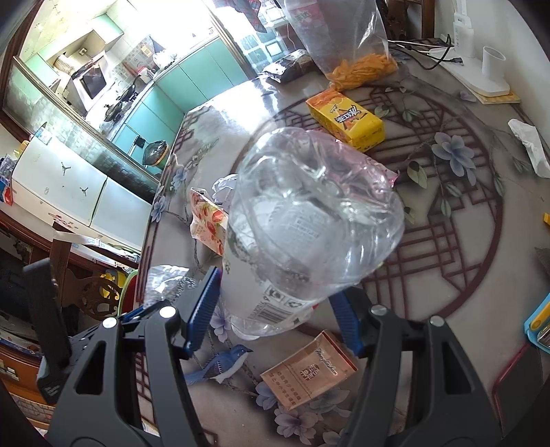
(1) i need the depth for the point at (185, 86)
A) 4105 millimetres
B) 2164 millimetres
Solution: B
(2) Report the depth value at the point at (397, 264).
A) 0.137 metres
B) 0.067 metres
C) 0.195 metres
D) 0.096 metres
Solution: C
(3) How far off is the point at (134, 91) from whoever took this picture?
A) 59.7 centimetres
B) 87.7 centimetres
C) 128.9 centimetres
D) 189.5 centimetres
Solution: D
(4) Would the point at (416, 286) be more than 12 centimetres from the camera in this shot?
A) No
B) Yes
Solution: B
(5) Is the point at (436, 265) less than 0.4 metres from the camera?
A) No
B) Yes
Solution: B
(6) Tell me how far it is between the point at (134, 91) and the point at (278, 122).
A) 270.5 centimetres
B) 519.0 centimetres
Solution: A
